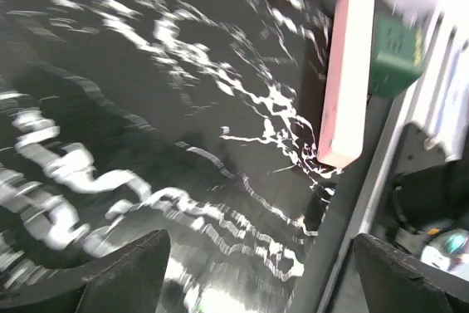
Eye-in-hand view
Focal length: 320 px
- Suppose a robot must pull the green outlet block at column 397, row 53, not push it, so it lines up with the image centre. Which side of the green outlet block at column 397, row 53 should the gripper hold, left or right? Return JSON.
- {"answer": "left"}
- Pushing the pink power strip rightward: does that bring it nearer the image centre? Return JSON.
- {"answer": "no"}
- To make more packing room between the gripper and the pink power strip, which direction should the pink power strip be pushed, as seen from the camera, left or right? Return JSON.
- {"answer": "right"}
